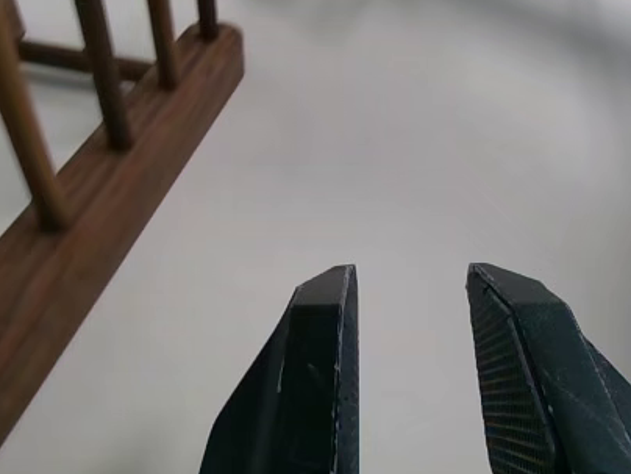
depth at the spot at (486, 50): 0.30m
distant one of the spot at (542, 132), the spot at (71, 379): The spot at (542, 132)
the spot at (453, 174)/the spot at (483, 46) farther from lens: The spot at (483, 46)
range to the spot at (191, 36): 0.25m
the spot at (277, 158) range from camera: 0.23m
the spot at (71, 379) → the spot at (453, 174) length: 0.14m
